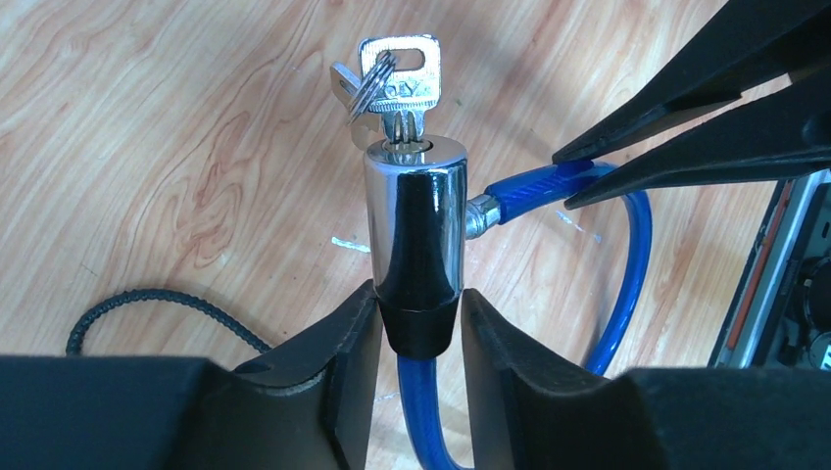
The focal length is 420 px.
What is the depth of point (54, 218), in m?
0.191
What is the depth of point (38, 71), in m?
0.188
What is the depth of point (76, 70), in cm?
19.3
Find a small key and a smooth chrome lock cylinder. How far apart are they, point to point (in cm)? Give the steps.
Small key: pixel (411, 93), depth ≈ 9.6 cm
Smooth chrome lock cylinder: pixel (416, 181), depth ≈ 9.3 cm
Offset across the image ≈ 2.1 cm
Depth offset = 9.6 - 9.3 = 0.3 cm
Distance = √(offset across the image² + depth offset²) = √(2.1² + 0.3²) = 2.1 cm
